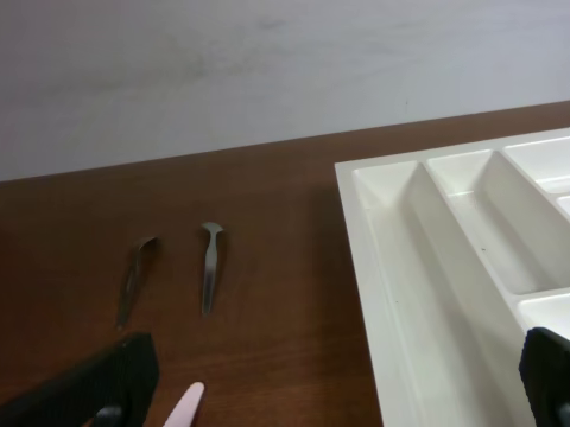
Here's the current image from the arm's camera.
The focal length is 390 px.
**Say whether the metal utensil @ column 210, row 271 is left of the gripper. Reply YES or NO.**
YES

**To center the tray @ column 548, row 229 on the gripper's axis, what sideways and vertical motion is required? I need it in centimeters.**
To line the gripper up with the tray @ column 548, row 229 in its own frame, it should move 17.9 centimeters to the right and 8.7 centimeters down.

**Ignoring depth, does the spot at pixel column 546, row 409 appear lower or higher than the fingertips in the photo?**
The spot at pixel column 546, row 409 is lower in the photo.

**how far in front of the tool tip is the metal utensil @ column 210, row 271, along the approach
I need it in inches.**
Along the gripper's pointing direction, the metal utensil @ column 210, row 271 lies ahead of the fingertips by 9.3 inches.

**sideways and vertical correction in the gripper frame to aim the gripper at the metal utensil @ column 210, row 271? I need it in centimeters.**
To center the metal utensil @ column 210, row 271 on the tool axis, the gripper moves 12.6 centimeters to the left and 13.8 centimeters down.

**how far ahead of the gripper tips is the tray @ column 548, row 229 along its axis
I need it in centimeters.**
For the fingertips to be even with the tray @ column 548, row 229, the arm must advance 22.5 centimeters.

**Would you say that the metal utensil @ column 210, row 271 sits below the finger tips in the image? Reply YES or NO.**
NO.

